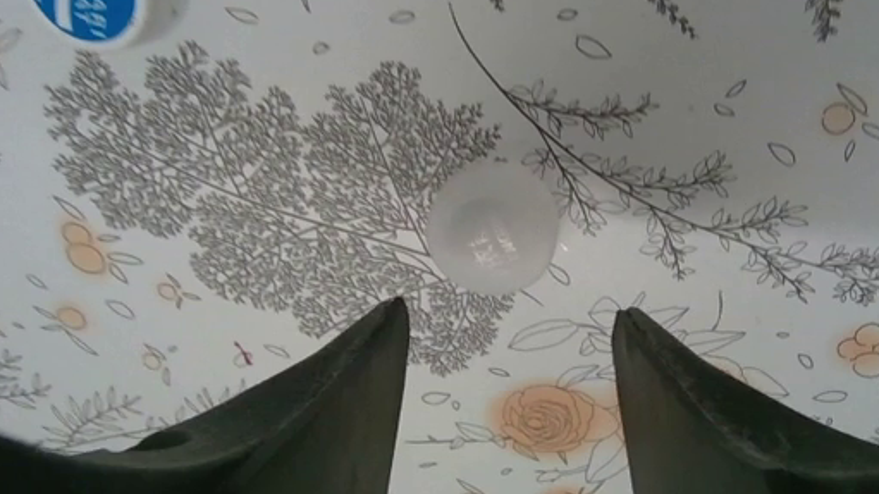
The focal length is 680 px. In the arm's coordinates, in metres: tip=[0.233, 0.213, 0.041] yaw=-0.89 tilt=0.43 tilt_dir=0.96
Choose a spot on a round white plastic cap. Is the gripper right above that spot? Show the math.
Round white plastic cap: at (491, 231)
Going straight down, the gripper lands at: (524, 250)
Offset right in the image ≈ -0.008 m
Offset up in the image ≈ 0.006 m
Image right, in the arm's axes = (cos(yaw), sin(yaw)) = (cos(-0.89), sin(-0.89)) = (0.629, -0.777)
Image up, in the arm's axes = (-sin(yaw), cos(yaw)) = (0.777, 0.629)
Move = offset right * image right + offset up * image up = -0.008 * (0.629, -0.777) + 0.006 * (0.777, 0.629) = (0.000, 0.010) m
New position = tip + move = (0.233, 0.213) + (0.000, 0.010) = (0.233, 0.223) m
Distance to move = sqrt(0.000^2 + 0.010^2) = 0.010 m
Lined up (within 0.02 m)? 0.010 < 0.02, so yes
